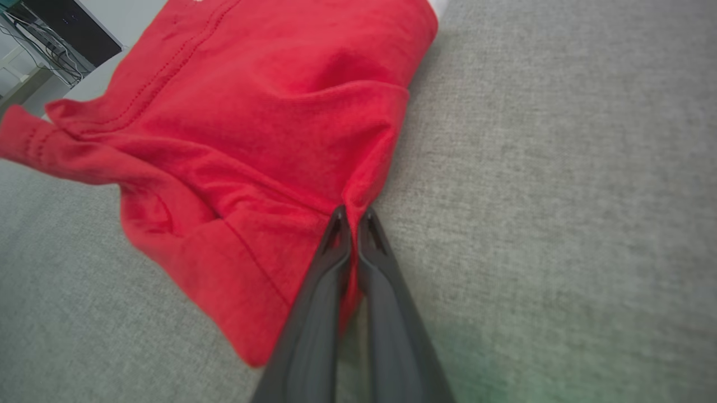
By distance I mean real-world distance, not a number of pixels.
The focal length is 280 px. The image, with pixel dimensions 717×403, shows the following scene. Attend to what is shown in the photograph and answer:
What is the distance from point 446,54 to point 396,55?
0.048 metres

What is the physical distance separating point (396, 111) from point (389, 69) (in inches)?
0.79

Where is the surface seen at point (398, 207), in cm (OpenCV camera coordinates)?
(1.5, 0.3, 10.1)

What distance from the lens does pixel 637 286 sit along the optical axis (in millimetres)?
68

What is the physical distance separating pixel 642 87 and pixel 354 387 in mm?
148

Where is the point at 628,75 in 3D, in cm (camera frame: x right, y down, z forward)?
(10.9, -4.9, 10.5)

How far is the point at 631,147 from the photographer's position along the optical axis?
8.8cm

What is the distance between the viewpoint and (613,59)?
11.2cm

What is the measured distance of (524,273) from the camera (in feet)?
0.255

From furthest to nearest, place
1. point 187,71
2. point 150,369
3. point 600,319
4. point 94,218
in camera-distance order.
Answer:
1. point 94,218
2. point 187,71
3. point 150,369
4. point 600,319

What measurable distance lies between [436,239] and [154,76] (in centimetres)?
14.4

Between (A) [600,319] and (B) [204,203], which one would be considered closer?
(A) [600,319]

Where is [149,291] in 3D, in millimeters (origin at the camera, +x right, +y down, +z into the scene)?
(-90, 41, 117)

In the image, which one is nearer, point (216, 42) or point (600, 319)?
point (600, 319)

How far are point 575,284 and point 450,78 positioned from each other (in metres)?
0.102

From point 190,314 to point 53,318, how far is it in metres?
0.094

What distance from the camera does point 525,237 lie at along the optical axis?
0.083 metres

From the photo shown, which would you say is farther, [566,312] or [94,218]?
[94,218]

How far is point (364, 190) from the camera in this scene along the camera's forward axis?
0.319 feet

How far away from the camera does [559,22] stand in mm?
136

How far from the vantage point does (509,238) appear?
84 millimetres

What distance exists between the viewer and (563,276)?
0.075m

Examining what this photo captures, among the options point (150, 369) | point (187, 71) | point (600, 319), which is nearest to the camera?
point (600, 319)
